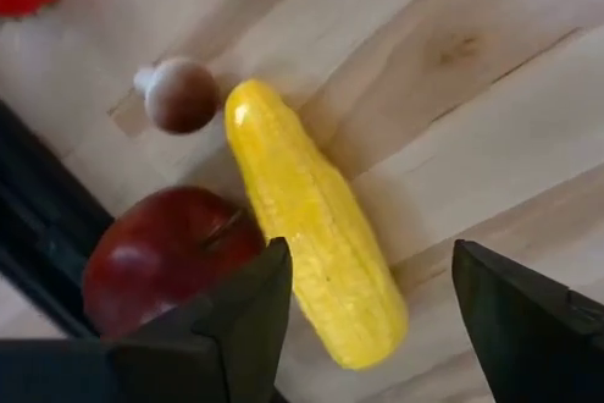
After the wrist spins the camera 180 degrees about its viewing axis, where does the dark red apple appear, right or left? -> Right
To drop the dark red apple out of the shot soonest, which way should the camera pan, right or left? -> Right
